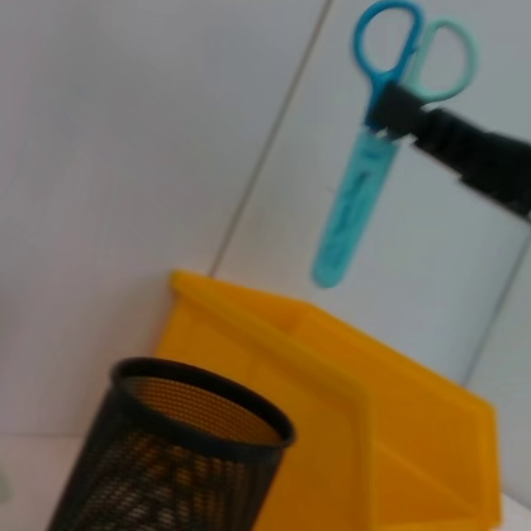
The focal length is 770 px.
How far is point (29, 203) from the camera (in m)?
0.425
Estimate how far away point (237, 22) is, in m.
0.481
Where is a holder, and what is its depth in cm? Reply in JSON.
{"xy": [176, 456], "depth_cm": 29.3}
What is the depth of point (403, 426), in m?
0.525
